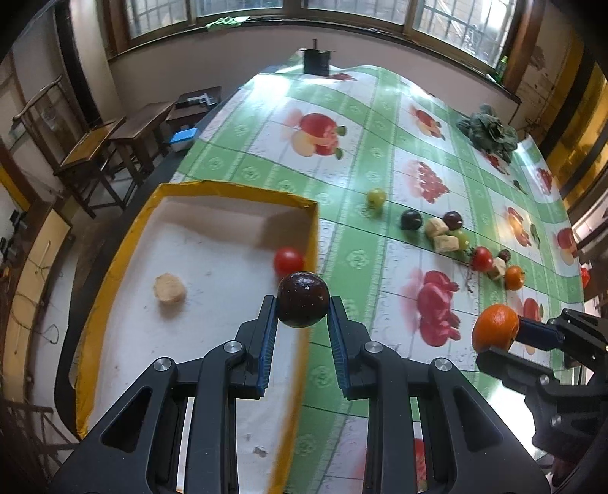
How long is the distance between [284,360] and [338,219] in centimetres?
16.7

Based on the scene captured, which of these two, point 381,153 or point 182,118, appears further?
point 182,118

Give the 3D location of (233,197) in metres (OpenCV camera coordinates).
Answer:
(-0.072, -0.054, 0.239)

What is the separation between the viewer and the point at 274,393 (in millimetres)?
174

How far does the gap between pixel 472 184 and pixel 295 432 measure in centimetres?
44.9

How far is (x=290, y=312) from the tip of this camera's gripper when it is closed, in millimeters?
20

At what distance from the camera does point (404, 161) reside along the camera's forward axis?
13.24 inches

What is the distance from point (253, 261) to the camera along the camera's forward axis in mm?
234

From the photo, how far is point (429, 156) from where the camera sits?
0.353 metres

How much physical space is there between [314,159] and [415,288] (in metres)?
0.212

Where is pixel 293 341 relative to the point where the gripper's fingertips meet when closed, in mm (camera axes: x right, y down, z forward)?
(-7, 49, 68)

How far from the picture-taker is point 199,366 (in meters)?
0.072

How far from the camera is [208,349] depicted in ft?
0.610

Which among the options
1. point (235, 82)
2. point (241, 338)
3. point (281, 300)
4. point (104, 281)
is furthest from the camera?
point (235, 82)

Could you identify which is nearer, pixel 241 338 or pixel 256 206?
pixel 241 338

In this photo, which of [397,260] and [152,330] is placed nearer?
[152,330]

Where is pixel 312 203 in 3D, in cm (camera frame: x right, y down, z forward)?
(1.2, -4.4, 22.7)

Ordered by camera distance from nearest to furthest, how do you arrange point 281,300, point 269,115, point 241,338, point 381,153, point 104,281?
point 241,338 < point 281,300 < point 104,281 < point 269,115 < point 381,153

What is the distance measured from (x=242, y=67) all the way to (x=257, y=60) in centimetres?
10.1

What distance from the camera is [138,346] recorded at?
17.3 centimetres

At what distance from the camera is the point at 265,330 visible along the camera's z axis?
92 millimetres

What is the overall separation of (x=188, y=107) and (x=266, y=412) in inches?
49.95

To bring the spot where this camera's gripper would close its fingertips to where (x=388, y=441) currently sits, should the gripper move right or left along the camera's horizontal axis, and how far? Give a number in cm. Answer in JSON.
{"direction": "right", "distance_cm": 2.2}

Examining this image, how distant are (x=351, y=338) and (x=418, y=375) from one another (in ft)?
0.102

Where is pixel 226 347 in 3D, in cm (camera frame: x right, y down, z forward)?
(-2.8, 3.7, 7.8)

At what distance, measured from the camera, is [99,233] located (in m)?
1.071

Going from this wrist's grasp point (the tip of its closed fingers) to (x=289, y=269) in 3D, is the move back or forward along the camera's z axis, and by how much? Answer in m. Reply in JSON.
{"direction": "forward", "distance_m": 0.080}
